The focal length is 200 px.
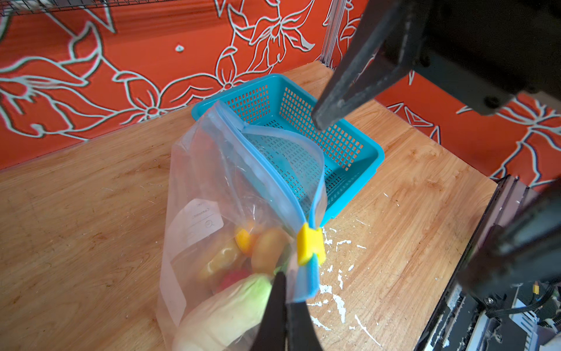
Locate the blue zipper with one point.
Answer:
(273, 173)

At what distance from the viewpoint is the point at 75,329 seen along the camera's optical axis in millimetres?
283

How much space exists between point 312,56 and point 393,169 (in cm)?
55.6

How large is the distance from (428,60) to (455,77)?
0.017 metres

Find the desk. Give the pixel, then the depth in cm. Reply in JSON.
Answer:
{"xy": [75, 228], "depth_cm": 35.7}

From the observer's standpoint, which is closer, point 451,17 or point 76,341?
point 451,17

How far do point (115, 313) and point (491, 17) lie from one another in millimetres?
489

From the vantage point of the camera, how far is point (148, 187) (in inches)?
16.45

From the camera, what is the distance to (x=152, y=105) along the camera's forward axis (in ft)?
1.756

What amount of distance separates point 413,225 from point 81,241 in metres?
0.652

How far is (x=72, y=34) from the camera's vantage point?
368 millimetres

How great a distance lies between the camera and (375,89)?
0.117 metres

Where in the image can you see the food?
(243, 258)

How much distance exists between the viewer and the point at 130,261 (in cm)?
33.8

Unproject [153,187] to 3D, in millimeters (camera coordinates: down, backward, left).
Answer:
(37, -418, 280)

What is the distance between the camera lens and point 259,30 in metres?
0.602

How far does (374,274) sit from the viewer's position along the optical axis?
0.370 metres

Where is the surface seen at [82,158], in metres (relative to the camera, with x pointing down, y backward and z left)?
(-0.020, -0.436, 0.451)

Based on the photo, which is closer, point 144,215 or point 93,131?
point 144,215

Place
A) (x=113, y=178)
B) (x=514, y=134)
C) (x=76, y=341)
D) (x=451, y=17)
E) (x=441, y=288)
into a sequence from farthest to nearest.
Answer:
(x=514, y=134) → (x=113, y=178) → (x=441, y=288) → (x=76, y=341) → (x=451, y=17)
